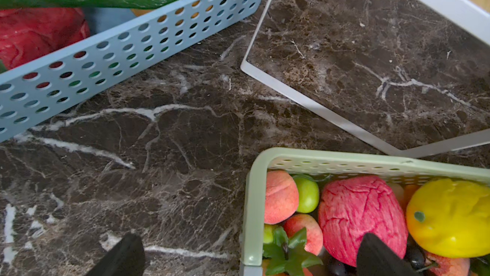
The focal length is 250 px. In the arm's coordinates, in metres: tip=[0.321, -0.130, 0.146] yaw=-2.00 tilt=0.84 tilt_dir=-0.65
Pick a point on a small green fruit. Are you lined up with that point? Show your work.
Small green fruit: at (307, 186)
Going straight down, the gripper lands at: (208, 225)
Gap right in the picture ≈ 0.080 m
Gap up in the picture ≈ 0.030 m
Picture right, in the arm's axes = (cos(yaw), sin(yaw)) = (cos(-2.00), sin(-2.00)) = (-0.416, -0.909)
Picture up, in the arm's axes = (-sin(yaw), cos(yaw)) = (0.909, -0.416)
Move = gap right × picture right + gap up × picture up = 0.080 × (-0.416, -0.909) + 0.030 × (0.909, -0.416) = (-0.006, -0.085) m
Target = tip + move = (0.321, -0.130) + (-0.006, -0.085) = (0.315, -0.215) m
Length of the move = √((-0.006)² + (-0.085)²) = 0.085 m
Lined up (within 0.02 m)? 0.085 ≥ 0.02, so no
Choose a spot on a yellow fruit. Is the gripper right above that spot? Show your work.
Yellow fruit: at (462, 221)
Going straight down, the gripper lands at: (208, 225)
Gap right in the picture ≈ 0.161 m
Gap up in the picture ≈ 0.006 m
Picture right, in the arm's axes = (cos(yaw), sin(yaw)) = (cos(-2.00), sin(-2.00)) = (-0.416, -0.909)
Picture up, in the arm's axes = (-sin(yaw), cos(yaw)) = (0.909, -0.416)
Move = gap right × picture right + gap up × picture up = 0.161 × (-0.416, -0.909) + 0.006 × (0.909, -0.416) = (-0.062, -0.149) m
Target = tip + move = (0.321, -0.130) + (-0.062, -0.149) = (0.259, -0.279) m
Length of the move = √((-0.062)² + (-0.149)²) = 0.161 m
Lined up (within 0.02 m)? 0.161 ≥ 0.02, so no
